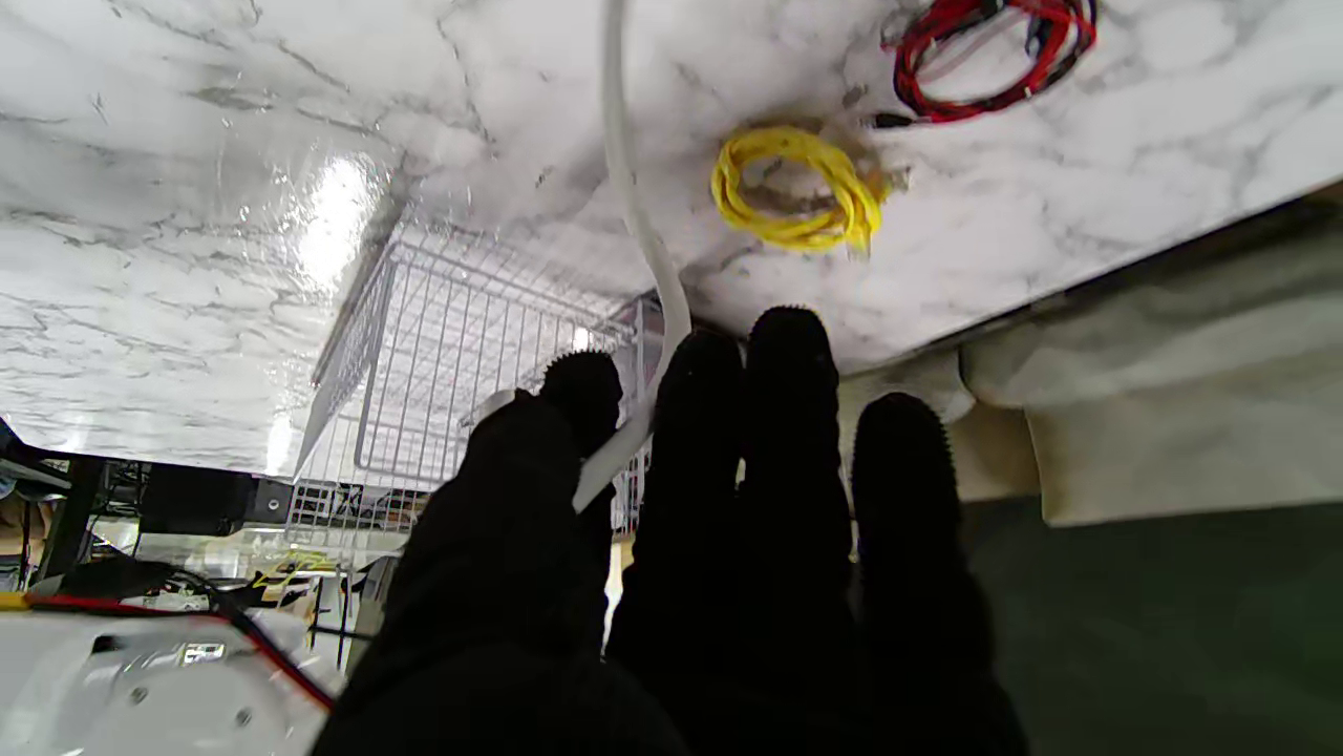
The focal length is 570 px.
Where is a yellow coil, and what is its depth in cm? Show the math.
Position in the image: (851, 222)
Edges: (716, 163), (880, 218)
Span in the image = √((880 − 716)² + (218 − 163)²) = 173 px
True span ≈ 9.4 cm
Depth = focal length × true span / span in the image = 570 × 9.4 / 173 = 31.0 cm
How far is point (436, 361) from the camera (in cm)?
53.5
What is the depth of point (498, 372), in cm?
55.8
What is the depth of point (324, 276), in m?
0.402
